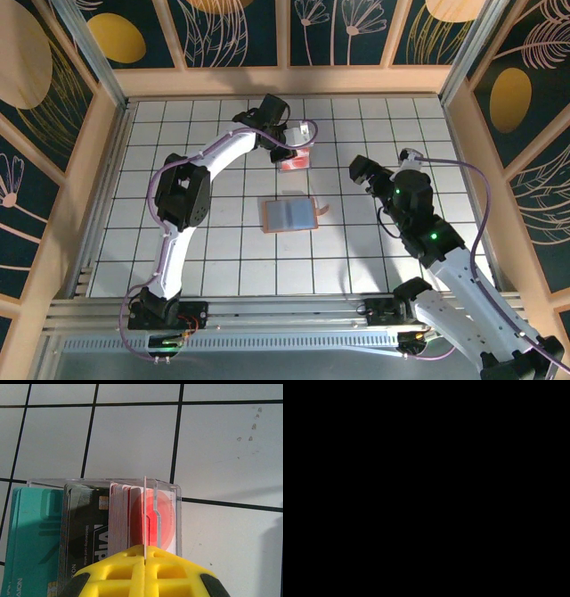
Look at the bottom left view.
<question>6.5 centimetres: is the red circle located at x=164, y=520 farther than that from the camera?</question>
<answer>yes</answer>
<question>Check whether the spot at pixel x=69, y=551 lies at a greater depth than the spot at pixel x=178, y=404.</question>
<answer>no</answer>
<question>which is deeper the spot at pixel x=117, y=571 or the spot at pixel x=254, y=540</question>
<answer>spot at pixel x=254, y=540</answer>
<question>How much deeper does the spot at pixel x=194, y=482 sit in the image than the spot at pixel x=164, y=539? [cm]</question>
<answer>2.3</answer>
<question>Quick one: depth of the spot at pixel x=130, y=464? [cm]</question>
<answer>18.6</answer>
